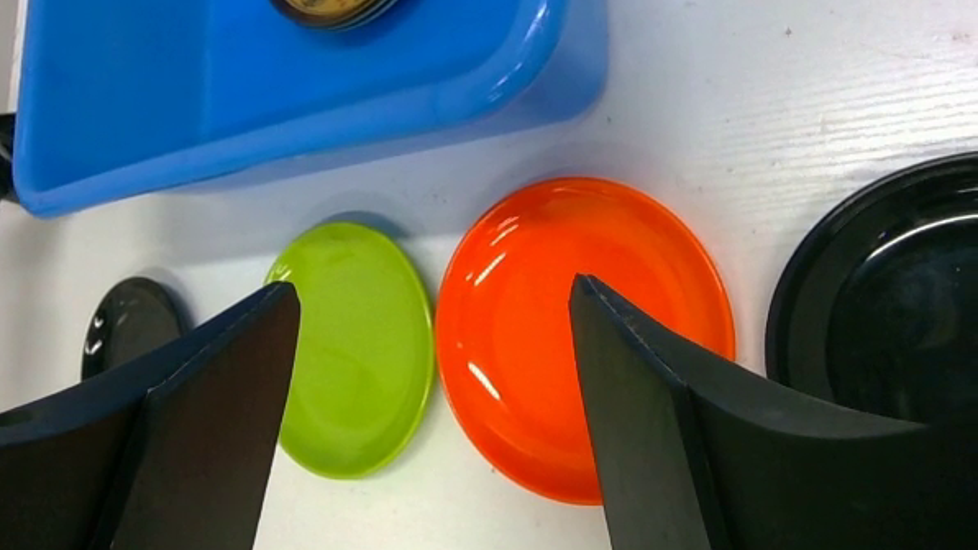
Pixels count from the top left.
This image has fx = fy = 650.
> Identify which of the black plate at x=873, y=309 and the blue bin at x=166, y=76 is farther from the gripper's fingertips.
The blue bin
> Imagine someone sliding the black plate at x=873, y=309 over to the orange plate at x=506, y=339. Right or left, in the image?
Left
> With respect to the camera, is the orange plate at x=506, y=339 moved farther or closer when it's brought to the blue bin at x=166, y=76?
Farther
> The black plate at x=873, y=309 stays put while the green plate at x=363, y=375 is moved to it. Is that move closer to the camera or farther from the camera?
Closer
> To get to the green plate at x=363, y=375, must the blue bin at x=166, y=76 move right or left in the picture?
Right
